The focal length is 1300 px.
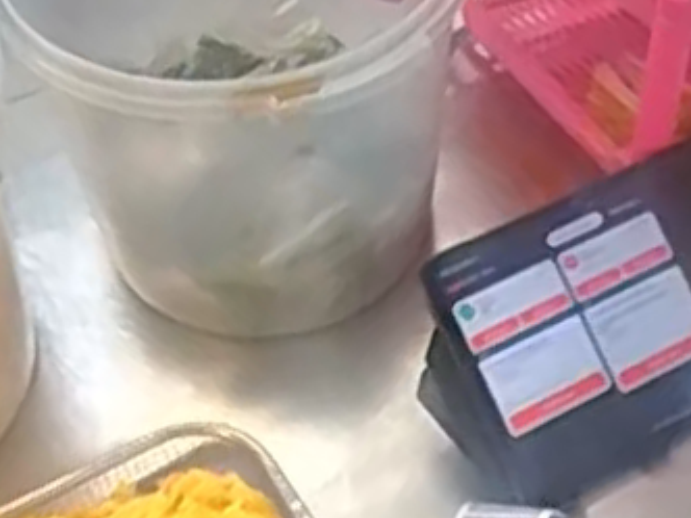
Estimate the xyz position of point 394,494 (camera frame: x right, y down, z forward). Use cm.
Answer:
(3.0, 14.6, 82.8)

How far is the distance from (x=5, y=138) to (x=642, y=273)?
0.466m

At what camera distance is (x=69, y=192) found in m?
0.973

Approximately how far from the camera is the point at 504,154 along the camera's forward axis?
42.06 inches

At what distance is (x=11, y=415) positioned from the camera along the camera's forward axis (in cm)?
84.8

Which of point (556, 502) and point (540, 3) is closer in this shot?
point (556, 502)

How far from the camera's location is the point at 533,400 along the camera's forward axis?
0.804 metres

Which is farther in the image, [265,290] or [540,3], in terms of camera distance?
[540,3]

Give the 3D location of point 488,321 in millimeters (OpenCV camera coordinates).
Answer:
(87, 38, 803)

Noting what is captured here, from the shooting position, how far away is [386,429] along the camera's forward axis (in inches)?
33.77

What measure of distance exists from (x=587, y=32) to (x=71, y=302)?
474mm

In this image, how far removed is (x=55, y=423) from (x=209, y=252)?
165mm

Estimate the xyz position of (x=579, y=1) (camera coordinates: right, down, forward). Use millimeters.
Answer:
(195, -215, 1080)

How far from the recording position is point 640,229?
0.834m

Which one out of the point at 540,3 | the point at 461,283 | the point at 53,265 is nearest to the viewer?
the point at 461,283

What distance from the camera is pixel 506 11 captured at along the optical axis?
106.9cm

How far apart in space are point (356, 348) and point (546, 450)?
0.170 metres

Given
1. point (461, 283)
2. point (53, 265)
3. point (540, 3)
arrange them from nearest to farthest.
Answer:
point (461, 283) → point (53, 265) → point (540, 3)

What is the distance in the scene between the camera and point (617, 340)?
821mm

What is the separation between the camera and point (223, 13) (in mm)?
970

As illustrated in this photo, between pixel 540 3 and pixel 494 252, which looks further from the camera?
pixel 540 3

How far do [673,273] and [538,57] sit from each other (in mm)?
287

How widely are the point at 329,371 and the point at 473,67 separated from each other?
0.299 meters
